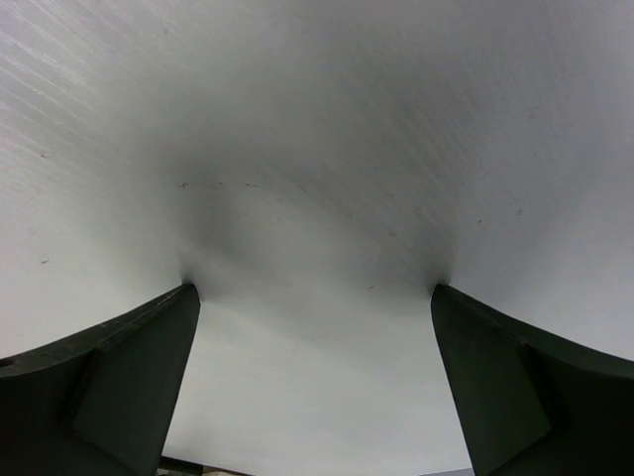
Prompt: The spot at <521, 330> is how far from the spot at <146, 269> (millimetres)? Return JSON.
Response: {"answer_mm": 115}

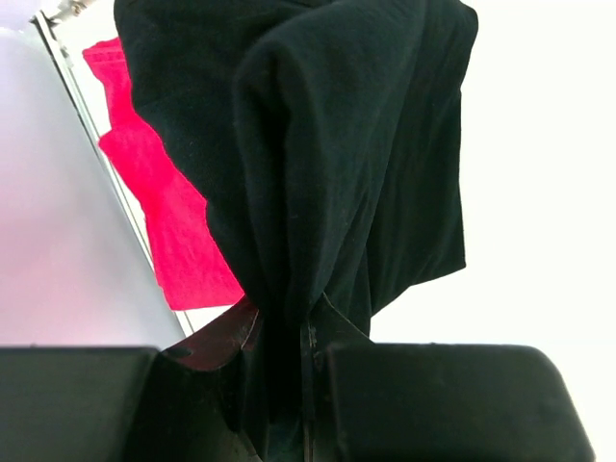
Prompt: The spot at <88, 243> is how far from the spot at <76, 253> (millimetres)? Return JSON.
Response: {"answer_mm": 19}

